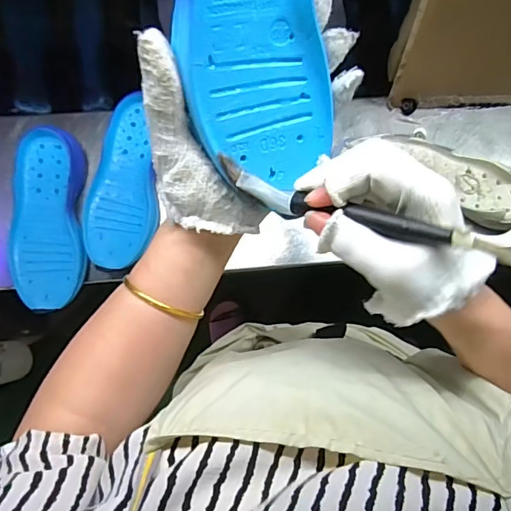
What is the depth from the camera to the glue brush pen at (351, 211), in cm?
28.2
